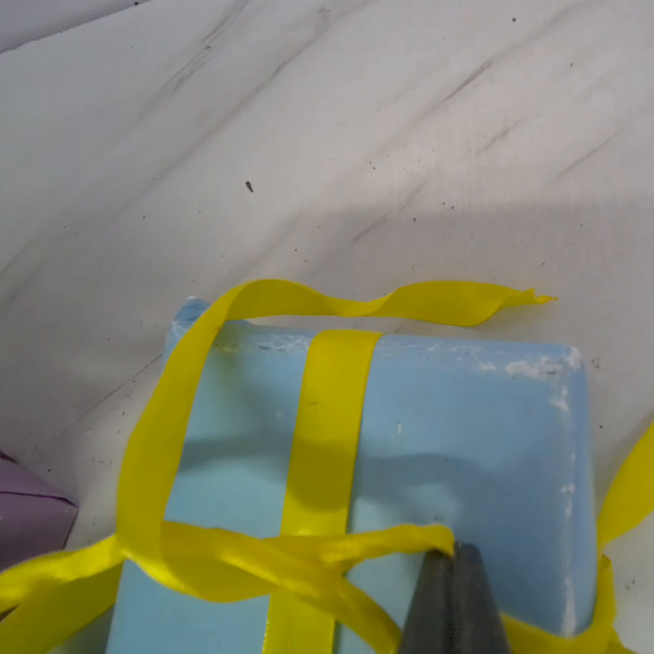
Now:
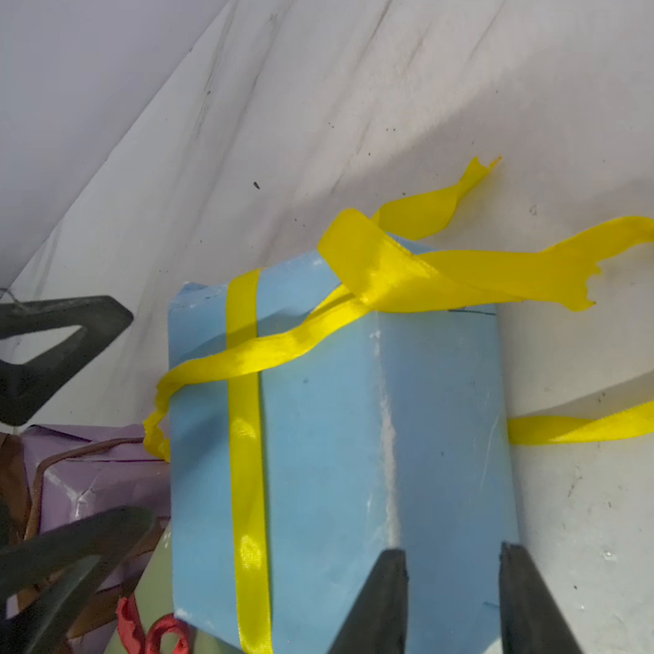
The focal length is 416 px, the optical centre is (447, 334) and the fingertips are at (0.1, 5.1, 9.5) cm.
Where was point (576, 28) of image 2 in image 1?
out of view
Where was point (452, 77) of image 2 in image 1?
[534, 185]
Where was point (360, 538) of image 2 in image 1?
out of view
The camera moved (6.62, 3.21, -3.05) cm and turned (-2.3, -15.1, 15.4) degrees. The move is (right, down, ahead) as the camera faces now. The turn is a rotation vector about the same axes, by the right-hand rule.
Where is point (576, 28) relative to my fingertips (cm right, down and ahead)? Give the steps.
Same point in image 1: out of view, so can't triangulate
Depth: about 17.3 cm
Right of the camera: about 5.4 cm
Down from the camera: about -11.9 cm
Offset = (right, down, depth) - fingertips = (5.4, -11.9, 17.3) - (0.1, 5.1, 9.5) = (5.3, -17.0, 7.8) cm
Would the fingertips close on that exact spot? no
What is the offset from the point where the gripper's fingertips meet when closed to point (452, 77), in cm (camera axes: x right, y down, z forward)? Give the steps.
Same point in image 1: (534, 185)
Lens distortion: small
Without the rotation = (534, 185) rotated by (2.3, 15.1, -15.4) degrees = (608, 117)
Shift in x = 608 - 452 = 156 px
Pixels from centre = 608 - 447 = 161 px
Depth = (focal length * move right - pixels from centre * move ahead) / shift = (416 * 6.62 - 161 * (-3.05)) / 156 = (2753.92 - (-491.05)) / 156 = 3244.97 / 156 = 20.8 cm
Right of the camera: about 0.2 cm
Down from the camera: about -12.0 cm
Offset = (right, down, depth) - fingertips = (0.2, -12.0, 20.8) - (0.1, 5.1, 9.5) = (0.1, -17.1, 11.3) cm
Would the fingertips close on that exact spot? no
